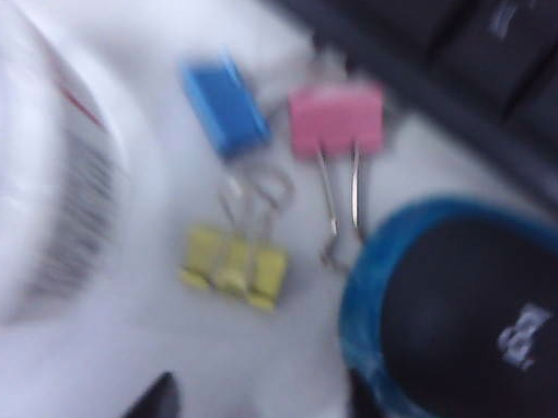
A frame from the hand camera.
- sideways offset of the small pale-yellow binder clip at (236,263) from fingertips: 1.1 centimetres left
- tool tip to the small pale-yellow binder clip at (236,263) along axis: 3.5 centimetres
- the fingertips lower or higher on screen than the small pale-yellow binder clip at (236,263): lower
